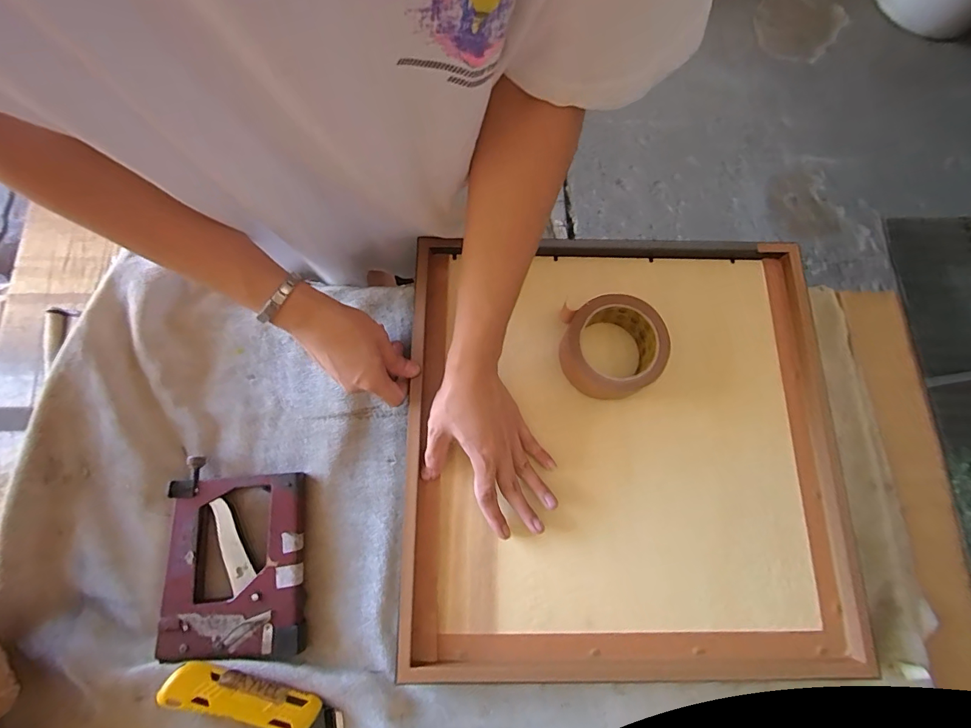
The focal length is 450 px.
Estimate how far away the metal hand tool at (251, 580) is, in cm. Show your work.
Edge pixels: (200, 455), (200, 659)
Actual span across the line of sight ≈ 19.6 cm
Span in the image = 659 − 455 = 204 px
Depth = focal length × actual span / span in the image = 450 × 19.6 / 204 = 43.2 cm
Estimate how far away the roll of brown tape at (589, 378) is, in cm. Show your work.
Edge pixels: (558, 346), (670, 346)
Actual span across the line of sight ≈ 11.8 cm
Span in the image = 670 − 558 = 112 px
Depth = focal length × actual span / span in the image = 450 × 11.8 / 112 = 47.4 cm
